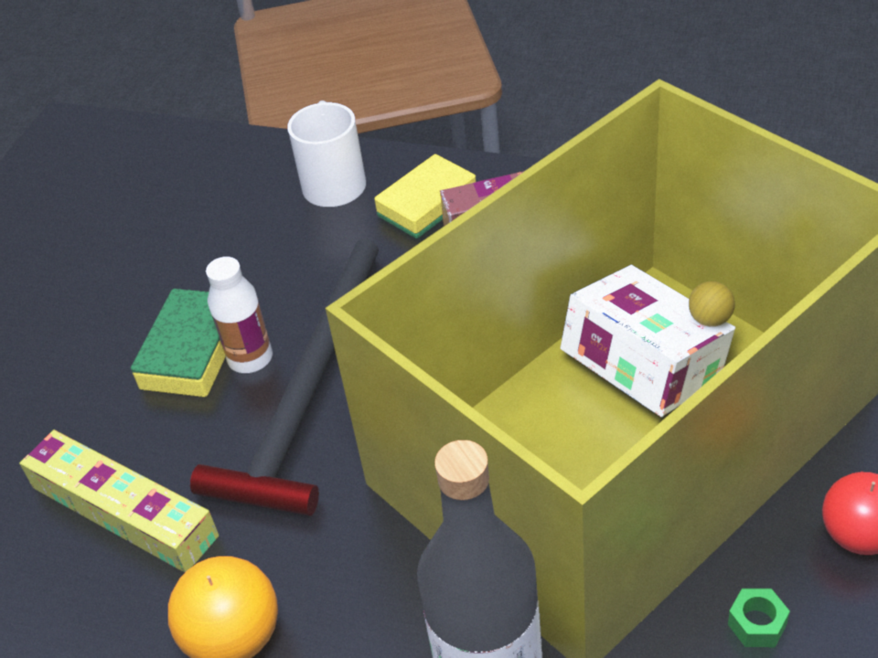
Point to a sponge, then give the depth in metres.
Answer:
[421, 196], 1.291 metres

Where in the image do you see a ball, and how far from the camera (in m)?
[712, 303], 1.041 m

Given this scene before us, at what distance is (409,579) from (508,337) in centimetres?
23.7

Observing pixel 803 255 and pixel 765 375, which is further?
pixel 803 255

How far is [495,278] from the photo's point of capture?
103.2 cm

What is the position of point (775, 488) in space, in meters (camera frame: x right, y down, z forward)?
(0.280, 0.133, 1.014)

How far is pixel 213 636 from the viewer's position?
906 mm

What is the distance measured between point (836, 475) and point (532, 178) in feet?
1.18

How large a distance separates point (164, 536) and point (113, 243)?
17.27 inches

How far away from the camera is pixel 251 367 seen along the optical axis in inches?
46.03

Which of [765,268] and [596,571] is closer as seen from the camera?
[596,571]

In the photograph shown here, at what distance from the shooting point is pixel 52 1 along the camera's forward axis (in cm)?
334.8

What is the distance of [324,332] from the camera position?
45.90 inches

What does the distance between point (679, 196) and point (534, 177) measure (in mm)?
191

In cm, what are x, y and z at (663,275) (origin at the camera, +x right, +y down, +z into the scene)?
(22.3, -5.3, 120.6)

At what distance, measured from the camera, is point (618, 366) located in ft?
3.52

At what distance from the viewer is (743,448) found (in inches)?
35.96

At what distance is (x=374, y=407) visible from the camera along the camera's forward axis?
947mm

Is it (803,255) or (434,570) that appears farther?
(803,255)
